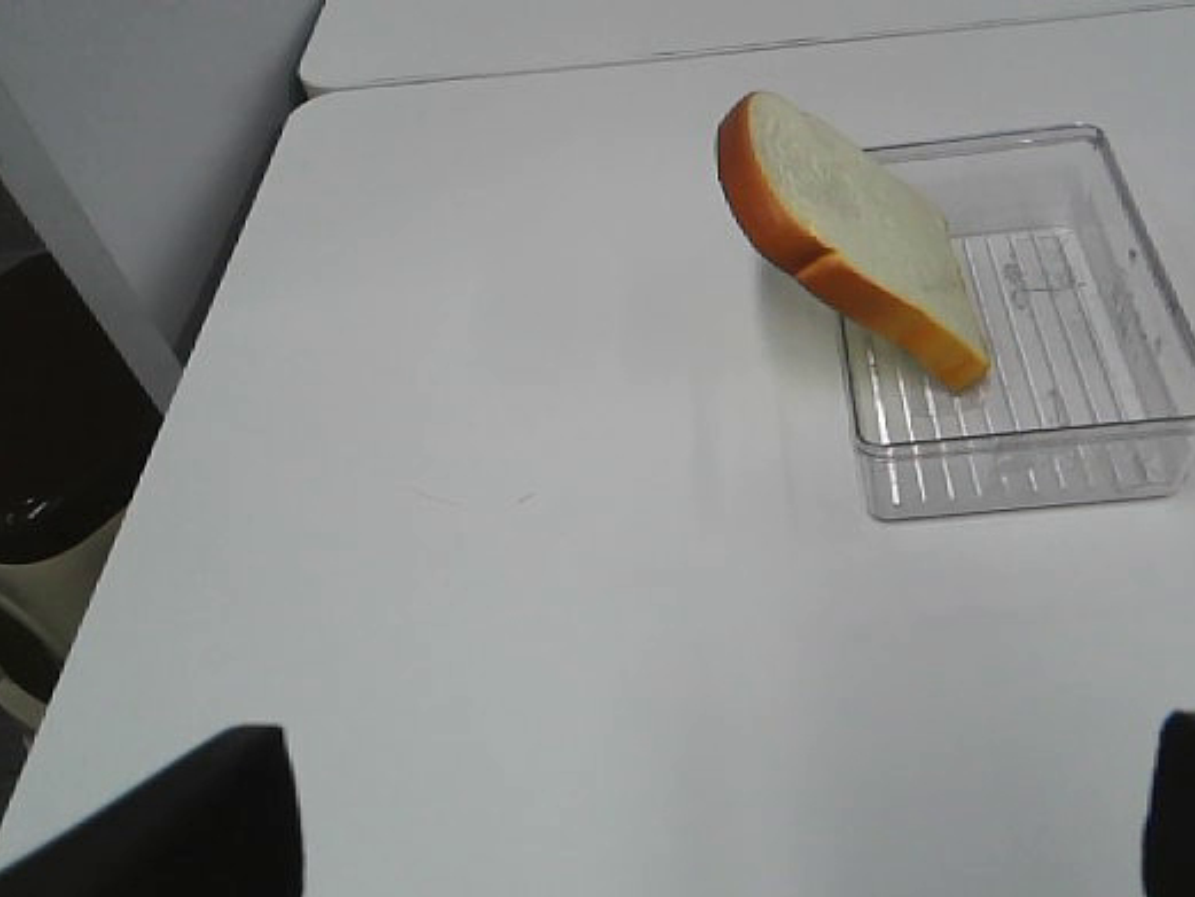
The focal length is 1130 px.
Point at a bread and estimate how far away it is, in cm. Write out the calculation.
Location: (819, 207)
Edge pixels: (719, 133), (983, 331)
Size in pixels = √((983 − 719)² + (331 − 133)²) = 330 px
Physical size ≈ 13.9 cm
Distance = focal length × physical size ÷ size in pixels = 1130 × 13.9 ÷ 330 = 47.6 cm
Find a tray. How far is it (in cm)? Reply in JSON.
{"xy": [1053, 281], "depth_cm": 52.9}
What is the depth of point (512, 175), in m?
0.62
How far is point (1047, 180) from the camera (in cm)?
53.5
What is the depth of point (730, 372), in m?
0.51
